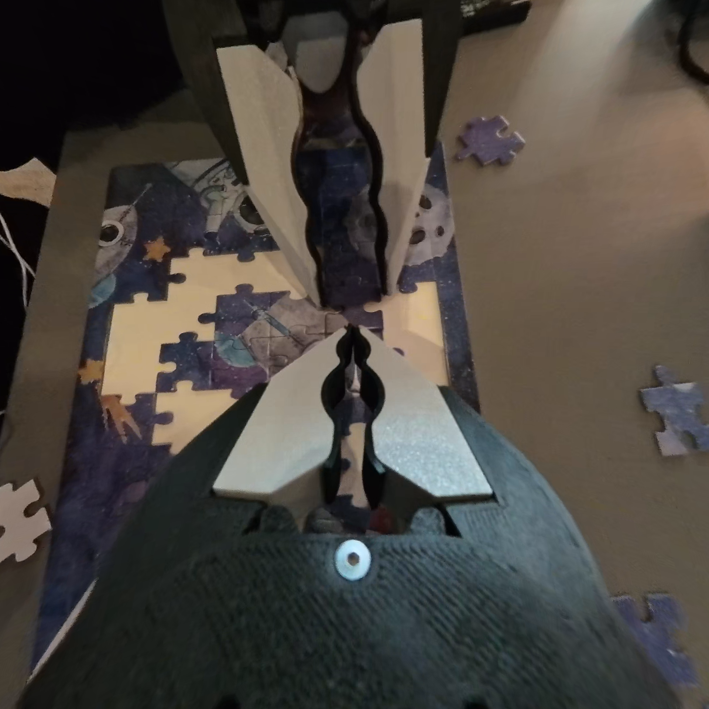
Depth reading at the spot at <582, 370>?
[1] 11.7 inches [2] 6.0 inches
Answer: 2
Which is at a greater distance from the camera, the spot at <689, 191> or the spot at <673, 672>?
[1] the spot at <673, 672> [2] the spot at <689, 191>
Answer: 2
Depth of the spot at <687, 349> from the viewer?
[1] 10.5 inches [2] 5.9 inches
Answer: 2
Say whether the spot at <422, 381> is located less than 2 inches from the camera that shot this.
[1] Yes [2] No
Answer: 2
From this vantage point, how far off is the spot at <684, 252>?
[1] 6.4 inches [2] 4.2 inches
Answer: 1
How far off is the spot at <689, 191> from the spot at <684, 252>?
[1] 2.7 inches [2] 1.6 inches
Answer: 2
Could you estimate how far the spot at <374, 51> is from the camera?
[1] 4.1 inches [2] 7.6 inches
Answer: 1
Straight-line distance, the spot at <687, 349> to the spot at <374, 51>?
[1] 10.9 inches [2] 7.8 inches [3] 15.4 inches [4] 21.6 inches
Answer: 2
